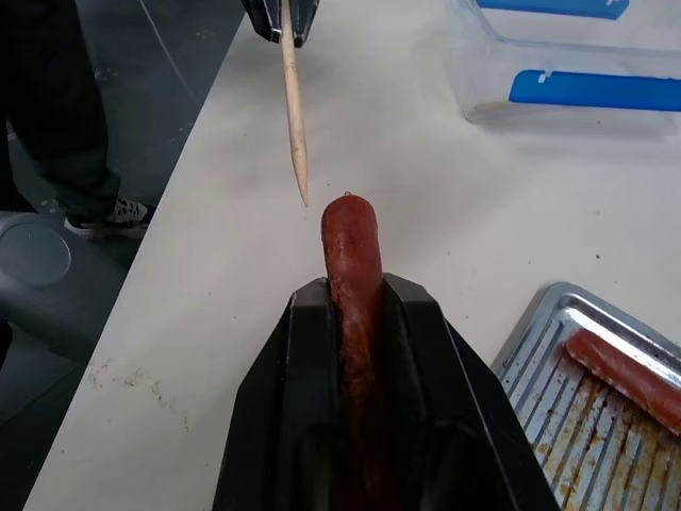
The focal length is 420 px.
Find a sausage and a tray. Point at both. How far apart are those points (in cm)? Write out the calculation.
Sausage: pixel (625, 373), depth: about 17.6 cm
Tray: pixel (607, 457), depth: about 16.8 cm
Difference in the image plane: about 3.4 cm
Depth difference = 17.6 - 16.8 = 0.8 cm
Distance = sqrt(difference in the image plane^2 + depth difference^2) = sqrt(3.4^2 + 0.8^2) = 3.5 cm
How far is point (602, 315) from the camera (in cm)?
19.8
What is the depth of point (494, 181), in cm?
26.4
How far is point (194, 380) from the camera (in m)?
0.18
